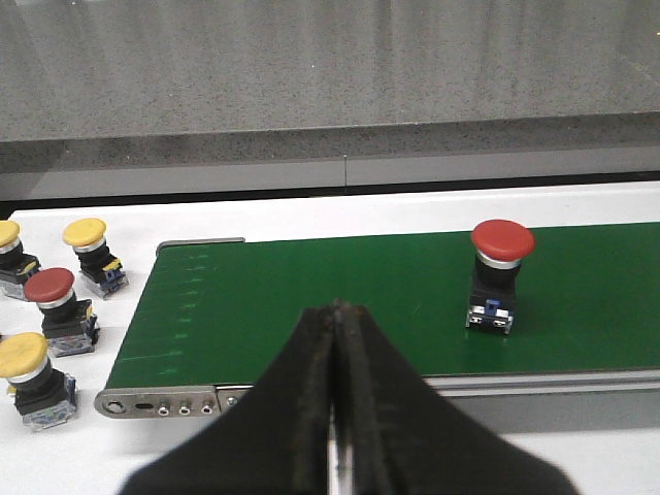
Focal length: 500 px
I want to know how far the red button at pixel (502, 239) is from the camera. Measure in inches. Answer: 13.2
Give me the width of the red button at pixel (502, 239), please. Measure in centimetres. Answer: 3.9
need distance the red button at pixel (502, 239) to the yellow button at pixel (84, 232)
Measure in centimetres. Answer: 36.4
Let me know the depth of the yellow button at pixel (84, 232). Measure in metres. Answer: 0.467
